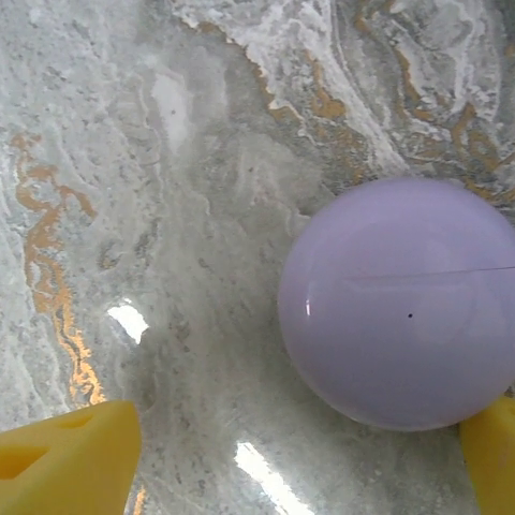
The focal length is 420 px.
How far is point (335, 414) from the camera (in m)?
0.10
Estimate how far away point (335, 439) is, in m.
0.10
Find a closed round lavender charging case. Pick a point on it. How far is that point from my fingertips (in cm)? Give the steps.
Where the fingertips would meet: pixel (298, 416), depth ≈ 9.4 cm
Closed round lavender charging case: pixel (410, 303), depth ≈ 8.7 cm
Ahead = object depth - fingertip depth = 8.7 - 9.4 = -0.7 cm
Right of the fingertips ≈ 2.3 cm
Down from the fingertips ≈ -2.6 cm
Distance = sqrt(ahead^2 + right^2 + down^2) = sqrt((-0.7)^2 + 2.3^2 + (-2.6)^2) = 3.5 cm
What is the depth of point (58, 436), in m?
0.07
